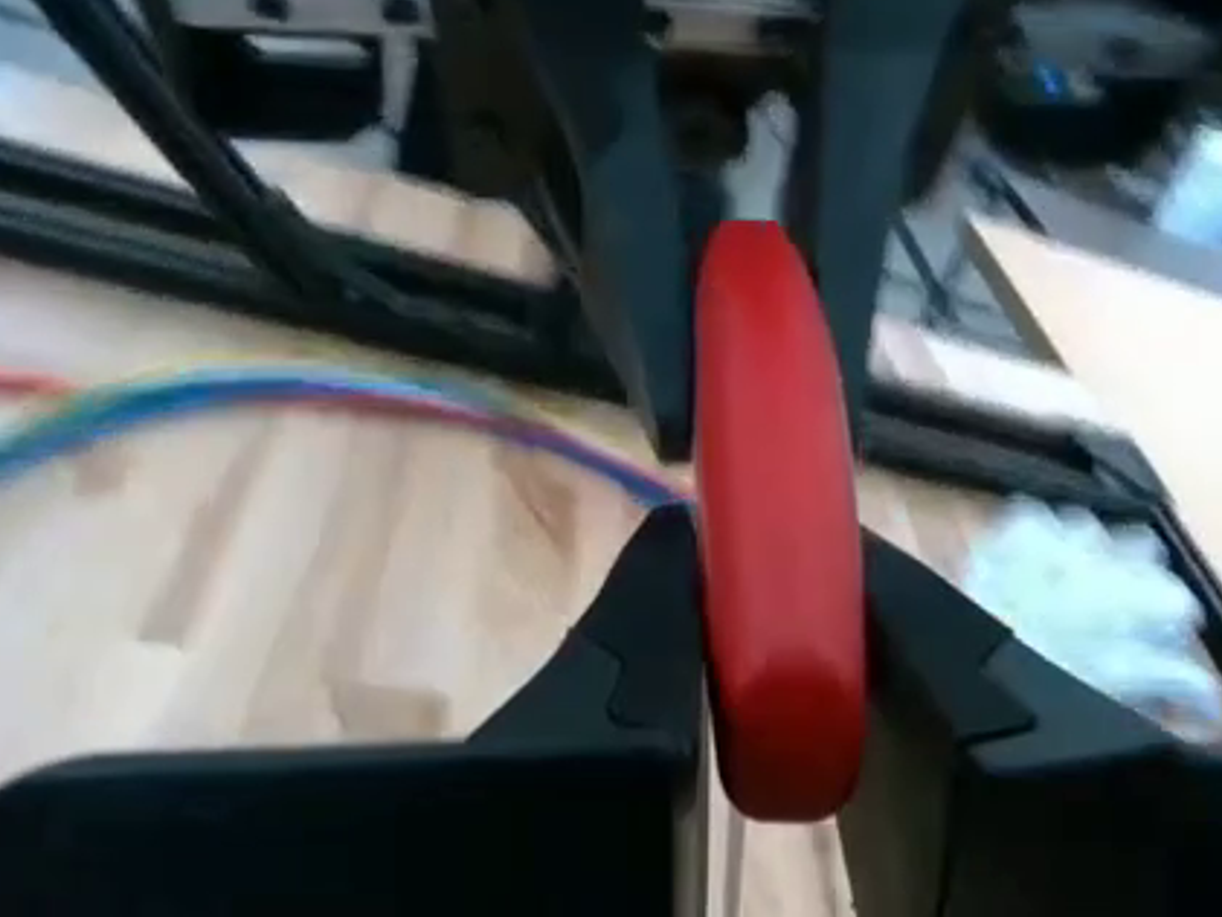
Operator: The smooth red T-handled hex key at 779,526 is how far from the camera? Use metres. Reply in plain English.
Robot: The estimated depth of the smooth red T-handled hex key at 779,526 from the camera is 0.081 metres.
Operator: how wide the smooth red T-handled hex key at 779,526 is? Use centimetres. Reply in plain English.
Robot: The span of the smooth red T-handled hex key at 779,526 from edge to edge is 1.4 centimetres.
